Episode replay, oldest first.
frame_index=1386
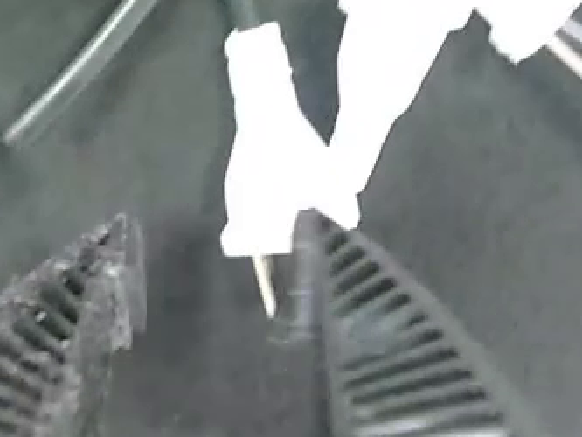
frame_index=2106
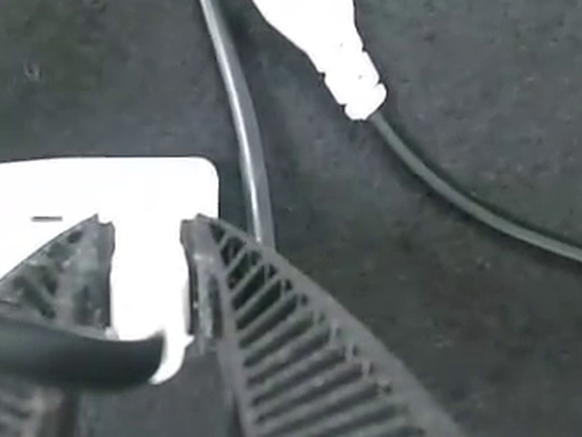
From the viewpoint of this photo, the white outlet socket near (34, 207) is 131 millimeters away.
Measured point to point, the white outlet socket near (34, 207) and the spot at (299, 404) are 62 millimeters apart.
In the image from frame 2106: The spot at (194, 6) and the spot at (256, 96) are 22 millimeters apart.
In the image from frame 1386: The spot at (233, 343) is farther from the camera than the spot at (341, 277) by 59 millimeters.
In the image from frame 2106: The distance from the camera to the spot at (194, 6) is 156 millimeters.
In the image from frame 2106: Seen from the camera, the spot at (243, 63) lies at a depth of 159 millimeters.
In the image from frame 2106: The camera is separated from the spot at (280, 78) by 159 millimeters.
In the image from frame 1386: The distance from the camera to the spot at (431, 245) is 171 millimeters.
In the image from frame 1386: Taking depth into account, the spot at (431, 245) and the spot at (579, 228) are 33 millimeters apart.
